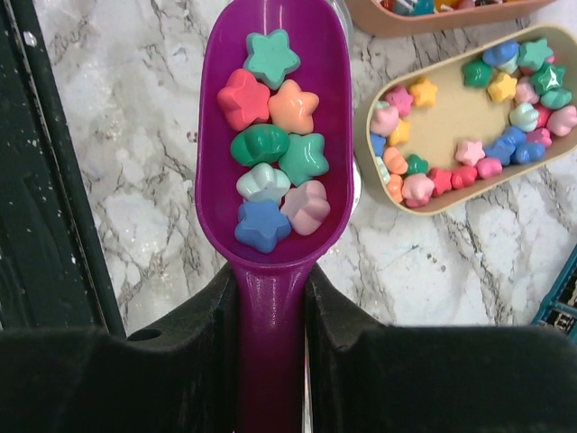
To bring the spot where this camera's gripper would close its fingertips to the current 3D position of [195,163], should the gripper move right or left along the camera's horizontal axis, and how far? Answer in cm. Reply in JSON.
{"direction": "left", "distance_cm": 6.8}

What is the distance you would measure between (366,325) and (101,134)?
0.251 metres

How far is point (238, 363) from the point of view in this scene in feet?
0.354

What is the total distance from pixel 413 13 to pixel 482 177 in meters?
0.139

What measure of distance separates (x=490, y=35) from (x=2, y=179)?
39.9 cm

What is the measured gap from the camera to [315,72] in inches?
5.89

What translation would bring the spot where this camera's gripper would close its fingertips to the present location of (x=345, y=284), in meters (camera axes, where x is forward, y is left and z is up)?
(0.154, -0.052, -0.037)

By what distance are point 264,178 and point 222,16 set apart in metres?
0.068

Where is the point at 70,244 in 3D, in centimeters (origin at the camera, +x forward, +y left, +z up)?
(26.2, 16.5, -1.9)

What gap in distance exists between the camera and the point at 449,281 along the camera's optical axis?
32.1cm

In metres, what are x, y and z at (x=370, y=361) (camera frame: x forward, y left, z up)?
(0.037, -0.008, -0.015)

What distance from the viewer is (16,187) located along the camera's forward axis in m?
0.251

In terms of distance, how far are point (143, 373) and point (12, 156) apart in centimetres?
27.7

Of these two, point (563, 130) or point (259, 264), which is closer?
point (259, 264)

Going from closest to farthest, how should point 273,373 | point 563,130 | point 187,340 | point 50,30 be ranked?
1. point 187,340
2. point 273,373
3. point 50,30
4. point 563,130

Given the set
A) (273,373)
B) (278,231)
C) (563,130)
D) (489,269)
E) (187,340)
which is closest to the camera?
(187,340)

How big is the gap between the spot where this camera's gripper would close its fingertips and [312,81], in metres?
0.080

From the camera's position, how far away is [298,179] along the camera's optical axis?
0.150m

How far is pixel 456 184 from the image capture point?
287mm

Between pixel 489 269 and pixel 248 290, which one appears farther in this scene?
pixel 489 269

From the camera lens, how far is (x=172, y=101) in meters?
0.262

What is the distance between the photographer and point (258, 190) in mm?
147

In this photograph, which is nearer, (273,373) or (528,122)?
(273,373)

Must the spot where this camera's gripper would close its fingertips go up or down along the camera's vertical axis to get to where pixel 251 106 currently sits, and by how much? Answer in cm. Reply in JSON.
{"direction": "up", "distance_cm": 6.5}

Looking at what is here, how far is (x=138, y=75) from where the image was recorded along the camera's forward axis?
0.256 metres

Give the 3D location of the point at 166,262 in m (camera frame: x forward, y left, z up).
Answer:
(0.275, 0.097, -0.033)

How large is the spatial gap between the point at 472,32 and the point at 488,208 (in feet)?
0.496
